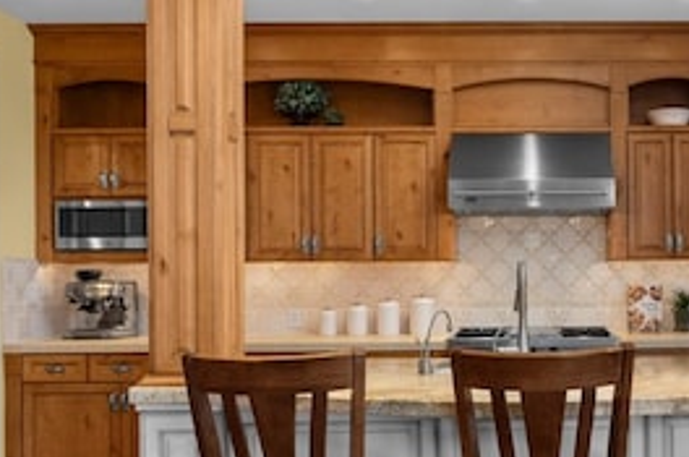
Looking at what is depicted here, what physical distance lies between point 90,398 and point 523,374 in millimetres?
3407

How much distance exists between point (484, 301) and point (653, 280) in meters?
1.08

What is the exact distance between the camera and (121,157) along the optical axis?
208 inches

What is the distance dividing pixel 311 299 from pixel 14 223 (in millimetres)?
1696

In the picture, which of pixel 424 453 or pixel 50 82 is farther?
pixel 50 82

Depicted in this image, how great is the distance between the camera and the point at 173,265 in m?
2.72

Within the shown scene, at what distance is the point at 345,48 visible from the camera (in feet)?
16.8

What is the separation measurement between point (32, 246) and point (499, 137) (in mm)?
2790

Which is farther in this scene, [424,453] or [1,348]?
[1,348]

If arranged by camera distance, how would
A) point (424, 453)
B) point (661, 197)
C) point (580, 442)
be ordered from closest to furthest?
point (580, 442) → point (424, 453) → point (661, 197)

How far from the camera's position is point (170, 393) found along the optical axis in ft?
8.58

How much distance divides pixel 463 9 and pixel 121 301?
2589 mm

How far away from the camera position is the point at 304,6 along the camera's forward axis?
187 inches

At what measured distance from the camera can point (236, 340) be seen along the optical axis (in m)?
2.78

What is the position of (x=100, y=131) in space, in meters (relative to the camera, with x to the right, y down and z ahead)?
(-1.35, -0.55, 5.28)

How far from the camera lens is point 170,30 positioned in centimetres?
274

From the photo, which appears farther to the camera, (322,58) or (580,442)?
(322,58)

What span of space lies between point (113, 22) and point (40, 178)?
1.01m

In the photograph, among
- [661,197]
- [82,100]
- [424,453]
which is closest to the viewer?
[424,453]

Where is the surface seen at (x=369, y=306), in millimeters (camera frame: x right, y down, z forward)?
(181, 495, 5314)

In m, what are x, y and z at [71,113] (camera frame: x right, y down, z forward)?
(-1.62, -0.70, 5.67)

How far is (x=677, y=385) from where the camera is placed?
243 cm

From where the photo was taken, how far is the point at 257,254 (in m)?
5.15
